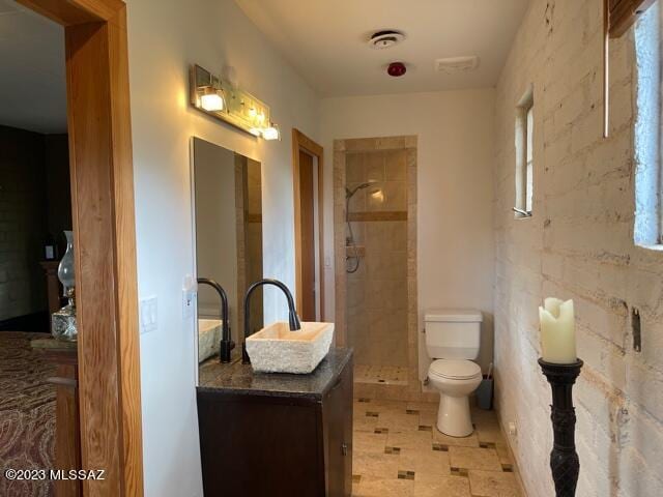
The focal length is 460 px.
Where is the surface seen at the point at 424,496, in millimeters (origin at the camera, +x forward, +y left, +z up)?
(2486, -505, -1351)

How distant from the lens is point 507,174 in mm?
3033

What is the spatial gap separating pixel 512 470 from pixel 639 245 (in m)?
2.16

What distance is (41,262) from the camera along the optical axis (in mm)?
4430

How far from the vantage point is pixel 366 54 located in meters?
2.94

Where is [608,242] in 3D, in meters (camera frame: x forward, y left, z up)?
(1.25, -0.76, 0.02)

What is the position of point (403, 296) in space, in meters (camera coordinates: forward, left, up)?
(4.64, -0.73, -0.49)

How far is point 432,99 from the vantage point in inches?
150

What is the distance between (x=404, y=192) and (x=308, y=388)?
3121 mm

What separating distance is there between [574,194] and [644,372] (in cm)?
72

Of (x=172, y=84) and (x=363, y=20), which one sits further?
(x=363, y=20)

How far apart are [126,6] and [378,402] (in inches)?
132

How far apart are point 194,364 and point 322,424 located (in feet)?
1.83

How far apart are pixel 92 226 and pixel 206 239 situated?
1.99ft

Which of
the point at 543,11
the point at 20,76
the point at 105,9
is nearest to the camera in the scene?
the point at 105,9

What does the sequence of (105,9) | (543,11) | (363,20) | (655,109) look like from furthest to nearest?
(363,20) > (543,11) > (105,9) > (655,109)

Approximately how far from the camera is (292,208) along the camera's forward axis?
10.2ft

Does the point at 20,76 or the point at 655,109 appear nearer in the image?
the point at 655,109

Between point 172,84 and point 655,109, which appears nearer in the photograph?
point 655,109

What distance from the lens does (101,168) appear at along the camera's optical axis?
53.7 inches

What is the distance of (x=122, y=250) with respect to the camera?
4.55 ft

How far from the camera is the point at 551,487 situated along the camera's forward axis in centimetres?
183

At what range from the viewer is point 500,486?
2572mm
